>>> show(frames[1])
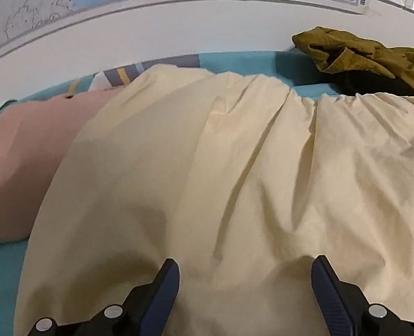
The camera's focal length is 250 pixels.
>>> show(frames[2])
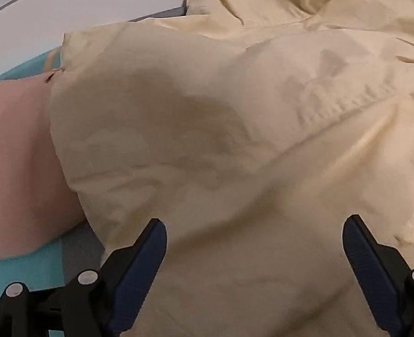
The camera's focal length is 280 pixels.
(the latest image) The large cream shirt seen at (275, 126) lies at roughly 17.5 centimetres from the camera.
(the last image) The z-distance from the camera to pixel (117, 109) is 17.4 centimetres.
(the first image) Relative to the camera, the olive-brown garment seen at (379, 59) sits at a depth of 29.0 centimetres.
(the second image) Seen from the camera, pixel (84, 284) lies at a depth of 7.2 centimetres.
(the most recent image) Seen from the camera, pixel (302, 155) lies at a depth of 16.8 centimetres.
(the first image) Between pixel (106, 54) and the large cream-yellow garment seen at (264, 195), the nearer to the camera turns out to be the large cream-yellow garment seen at (264, 195).
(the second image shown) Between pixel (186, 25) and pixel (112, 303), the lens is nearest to pixel (112, 303).
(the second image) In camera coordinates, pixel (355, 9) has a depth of 25.9 centimetres.
